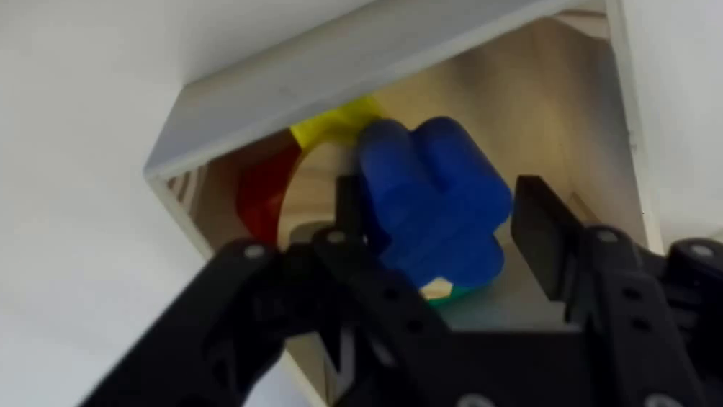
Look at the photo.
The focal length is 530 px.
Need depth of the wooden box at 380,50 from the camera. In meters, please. 0.147 meters.
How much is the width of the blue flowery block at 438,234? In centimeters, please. 3.8 centimeters.
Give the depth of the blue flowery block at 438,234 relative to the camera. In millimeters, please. 141 millimeters.
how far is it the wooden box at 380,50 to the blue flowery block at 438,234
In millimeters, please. 53 millimeters.
